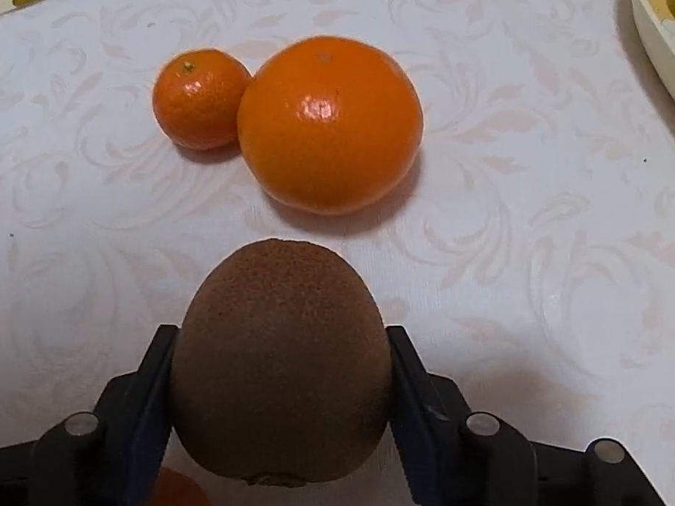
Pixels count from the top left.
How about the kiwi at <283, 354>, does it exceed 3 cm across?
Yep
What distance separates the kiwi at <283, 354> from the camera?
8.7 cm
